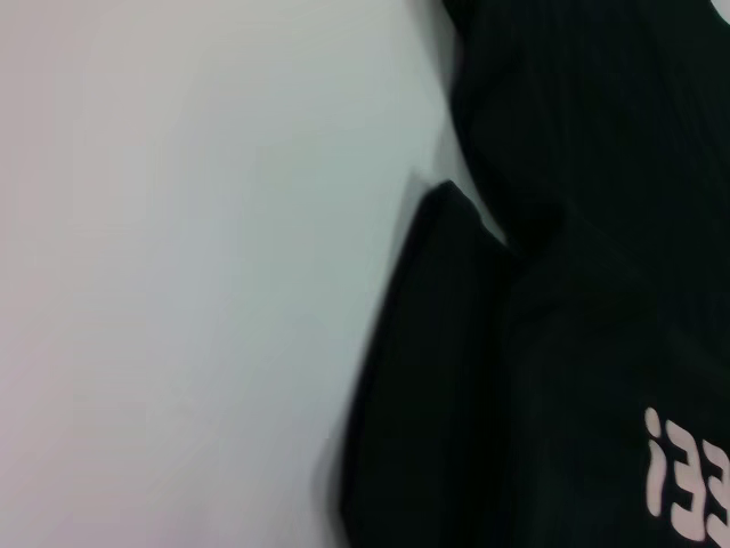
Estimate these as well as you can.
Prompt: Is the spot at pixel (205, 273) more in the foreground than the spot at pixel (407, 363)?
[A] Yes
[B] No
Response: [A] Yes

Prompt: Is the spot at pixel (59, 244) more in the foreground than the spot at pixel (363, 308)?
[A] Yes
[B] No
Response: [A] Yes

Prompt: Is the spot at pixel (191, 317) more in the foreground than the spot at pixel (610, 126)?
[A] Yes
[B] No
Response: [A] Yes

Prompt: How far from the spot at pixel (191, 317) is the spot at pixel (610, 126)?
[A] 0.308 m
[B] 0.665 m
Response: [A] 0.308 m

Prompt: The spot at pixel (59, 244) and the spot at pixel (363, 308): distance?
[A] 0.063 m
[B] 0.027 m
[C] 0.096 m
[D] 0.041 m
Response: [C] 0.096 m

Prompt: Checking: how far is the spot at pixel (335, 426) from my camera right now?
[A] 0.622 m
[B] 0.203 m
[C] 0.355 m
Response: [B] 0.203 m

